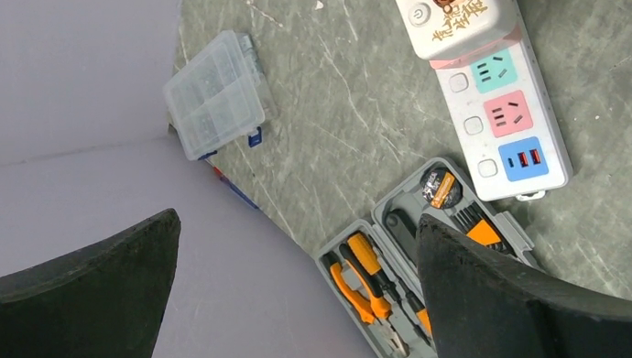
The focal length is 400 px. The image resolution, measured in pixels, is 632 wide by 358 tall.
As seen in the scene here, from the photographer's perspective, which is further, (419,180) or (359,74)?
(359,74)

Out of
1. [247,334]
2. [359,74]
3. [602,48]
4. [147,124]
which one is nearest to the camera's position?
[602,48]

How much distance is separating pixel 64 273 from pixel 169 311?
444 mm

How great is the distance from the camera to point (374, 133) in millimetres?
472

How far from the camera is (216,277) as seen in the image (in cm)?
55.2

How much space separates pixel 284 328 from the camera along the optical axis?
526 millimetres

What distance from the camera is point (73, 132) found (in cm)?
63.0

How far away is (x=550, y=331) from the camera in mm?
65

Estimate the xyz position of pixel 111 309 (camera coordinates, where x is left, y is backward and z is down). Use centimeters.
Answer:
(5.1, -9.8, 3.2)

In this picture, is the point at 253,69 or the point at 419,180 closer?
the point at 419,180

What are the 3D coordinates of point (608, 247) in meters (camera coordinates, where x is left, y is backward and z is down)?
(-0.258, -0.348, 0.061)

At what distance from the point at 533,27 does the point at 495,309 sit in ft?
1.11

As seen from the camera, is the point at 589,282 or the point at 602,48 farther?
the point at 589,282

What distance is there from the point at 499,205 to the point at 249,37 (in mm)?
396

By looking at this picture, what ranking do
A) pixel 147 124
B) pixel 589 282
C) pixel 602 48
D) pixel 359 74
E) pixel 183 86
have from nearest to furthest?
pixel 602 48 < pixel 589 282 < pixel 359 74 < pixel 183 86 < pixel 147 124

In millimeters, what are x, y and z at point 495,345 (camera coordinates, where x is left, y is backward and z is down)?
(-38, -85, 36)

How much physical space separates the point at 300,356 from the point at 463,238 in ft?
1.45

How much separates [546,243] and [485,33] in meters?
0.23

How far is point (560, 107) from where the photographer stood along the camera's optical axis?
0.34 metres

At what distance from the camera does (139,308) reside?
0.373 feet

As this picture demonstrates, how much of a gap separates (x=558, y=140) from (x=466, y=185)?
0.296 ft

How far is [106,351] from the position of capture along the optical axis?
0.317ft

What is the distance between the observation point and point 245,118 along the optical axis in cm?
55.1
